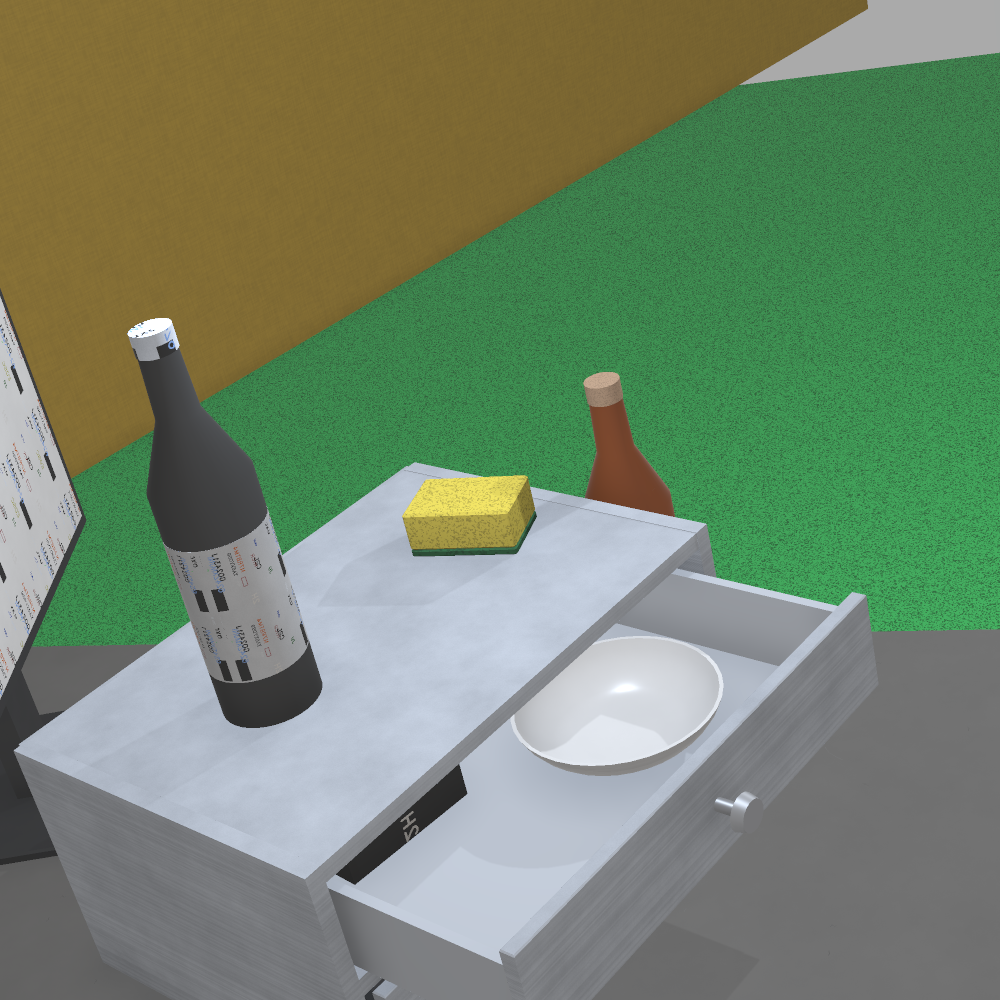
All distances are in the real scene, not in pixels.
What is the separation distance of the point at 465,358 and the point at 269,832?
3153 millimetres

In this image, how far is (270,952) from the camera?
3.994 feet

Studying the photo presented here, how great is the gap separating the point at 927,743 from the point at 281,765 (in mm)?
539

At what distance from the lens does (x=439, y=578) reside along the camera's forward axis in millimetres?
1422

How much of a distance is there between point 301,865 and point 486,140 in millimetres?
3991

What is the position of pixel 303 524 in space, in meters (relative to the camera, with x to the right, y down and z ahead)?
(-0.407, 0.051, 3.714)

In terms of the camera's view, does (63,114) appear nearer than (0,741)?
No

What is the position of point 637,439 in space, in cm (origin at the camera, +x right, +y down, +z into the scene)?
(28.6, -12.6, 372.7)

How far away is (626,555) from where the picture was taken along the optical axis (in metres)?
1.391

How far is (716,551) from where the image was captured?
327.4cm

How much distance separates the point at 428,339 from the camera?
14.545 ft

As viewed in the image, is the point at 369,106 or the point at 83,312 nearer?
the point at 83,312

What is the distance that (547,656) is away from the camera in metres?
1.292

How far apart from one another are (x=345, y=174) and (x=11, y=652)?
10.326 feet

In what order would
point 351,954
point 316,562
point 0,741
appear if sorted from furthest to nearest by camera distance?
1. point 0,741
2. point 316,562
3. point 351,954

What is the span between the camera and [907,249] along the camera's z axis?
14.069 feet

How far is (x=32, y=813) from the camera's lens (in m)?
1.617
